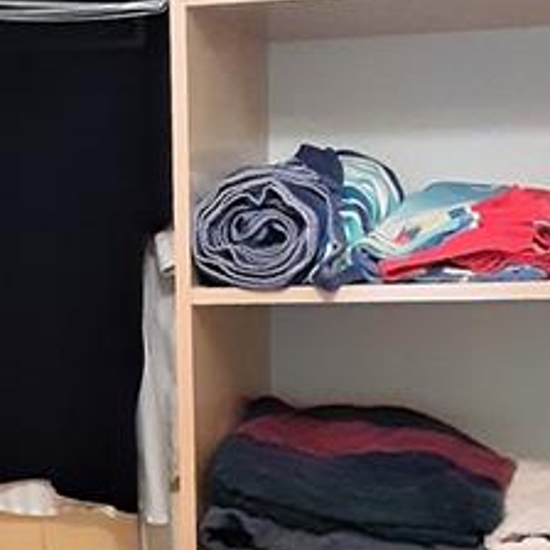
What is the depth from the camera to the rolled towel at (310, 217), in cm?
166.0
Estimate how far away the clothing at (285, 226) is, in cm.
166.0
